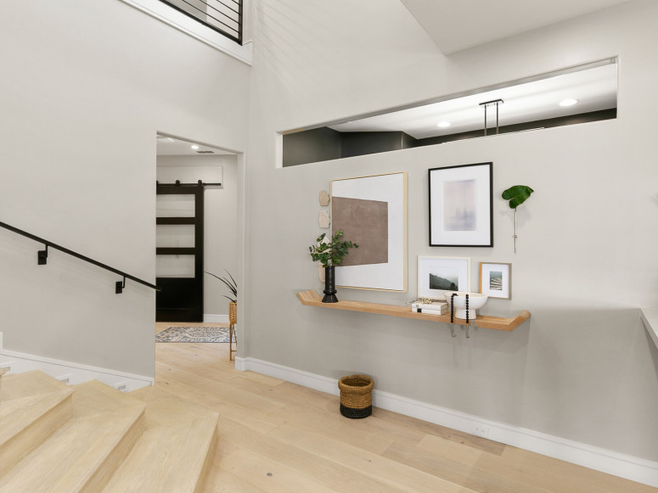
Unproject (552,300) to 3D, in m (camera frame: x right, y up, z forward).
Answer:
(1.33, -0.32, 2.40)

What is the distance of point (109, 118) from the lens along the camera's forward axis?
2991mm

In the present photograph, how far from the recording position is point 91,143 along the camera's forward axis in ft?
9.51

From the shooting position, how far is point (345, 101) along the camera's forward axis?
10.8 ft

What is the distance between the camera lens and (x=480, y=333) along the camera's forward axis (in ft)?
8.75

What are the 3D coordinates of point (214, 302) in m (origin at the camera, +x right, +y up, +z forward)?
(-1.74, -0.84, 6.16)

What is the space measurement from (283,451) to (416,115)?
96.9 inches

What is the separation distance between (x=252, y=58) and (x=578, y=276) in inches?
135

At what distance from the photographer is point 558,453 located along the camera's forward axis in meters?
2.41

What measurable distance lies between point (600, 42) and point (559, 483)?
2450mm

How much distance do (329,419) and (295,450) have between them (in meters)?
0.48

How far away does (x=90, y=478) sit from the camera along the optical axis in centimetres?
173

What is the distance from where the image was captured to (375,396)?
10.4 feet

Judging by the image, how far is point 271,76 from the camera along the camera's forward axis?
3800mm

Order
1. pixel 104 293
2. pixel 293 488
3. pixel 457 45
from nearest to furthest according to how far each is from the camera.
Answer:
pixel 293 488
pixel 457 45
pixel 104 293

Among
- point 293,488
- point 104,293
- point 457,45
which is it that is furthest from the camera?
point 104,293

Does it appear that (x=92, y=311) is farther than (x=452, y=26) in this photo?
Yes

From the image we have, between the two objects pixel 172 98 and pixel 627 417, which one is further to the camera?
pixel 172 98

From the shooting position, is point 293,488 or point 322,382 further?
point 322,382

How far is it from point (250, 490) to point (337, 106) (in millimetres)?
2758

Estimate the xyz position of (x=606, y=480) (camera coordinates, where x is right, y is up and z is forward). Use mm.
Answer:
(1500, -1263, 2204)

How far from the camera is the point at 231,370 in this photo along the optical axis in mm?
3983

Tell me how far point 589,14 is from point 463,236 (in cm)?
146
